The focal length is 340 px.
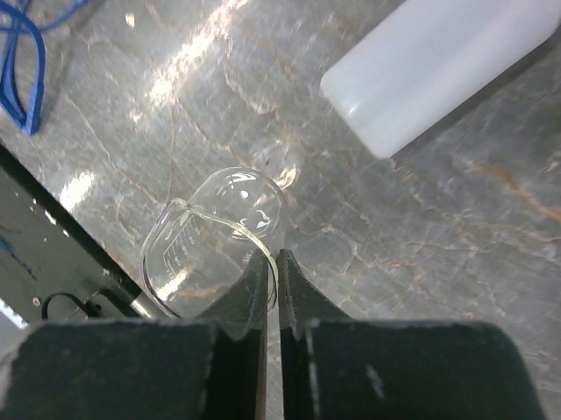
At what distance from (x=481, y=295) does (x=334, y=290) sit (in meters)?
0.106

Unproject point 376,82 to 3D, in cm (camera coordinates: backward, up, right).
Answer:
(-16.8, 6.3, 4.8)

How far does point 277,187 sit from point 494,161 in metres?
0.142

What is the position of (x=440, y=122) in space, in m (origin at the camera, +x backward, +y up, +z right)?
(-0.213, 0.056, 0.101)

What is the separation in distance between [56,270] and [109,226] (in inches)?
2.95

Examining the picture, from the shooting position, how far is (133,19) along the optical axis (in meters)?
0.224

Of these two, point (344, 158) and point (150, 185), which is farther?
point (150, 185)

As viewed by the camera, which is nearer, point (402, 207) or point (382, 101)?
point (382, 101)

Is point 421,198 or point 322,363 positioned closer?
point 322,363

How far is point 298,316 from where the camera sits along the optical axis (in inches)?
3.08

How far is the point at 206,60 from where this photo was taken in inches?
8.86

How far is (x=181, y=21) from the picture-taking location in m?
0.220

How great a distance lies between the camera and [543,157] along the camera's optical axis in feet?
0.689

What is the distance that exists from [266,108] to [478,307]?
0.209 meters

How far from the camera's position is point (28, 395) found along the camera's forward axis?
0.030 metres

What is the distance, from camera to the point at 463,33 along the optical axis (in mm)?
154

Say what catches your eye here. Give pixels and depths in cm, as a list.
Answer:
- squeeze bottle (438, 62): 15.9 cm

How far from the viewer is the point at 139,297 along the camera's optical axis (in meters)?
0.301
